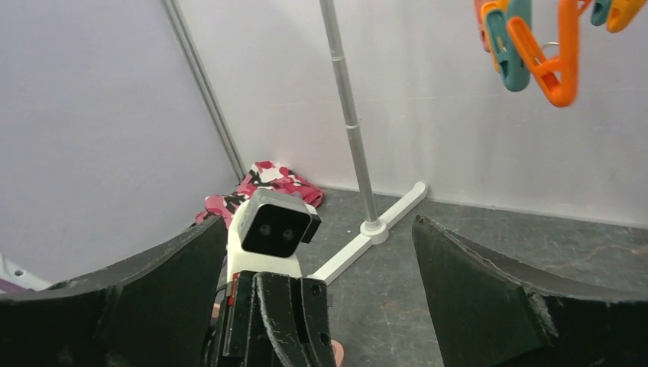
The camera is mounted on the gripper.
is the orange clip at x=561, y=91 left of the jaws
No.
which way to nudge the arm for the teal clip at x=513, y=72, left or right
Right.
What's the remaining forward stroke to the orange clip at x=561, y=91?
0.073 metres.
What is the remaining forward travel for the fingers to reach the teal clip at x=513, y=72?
0.112 metres.
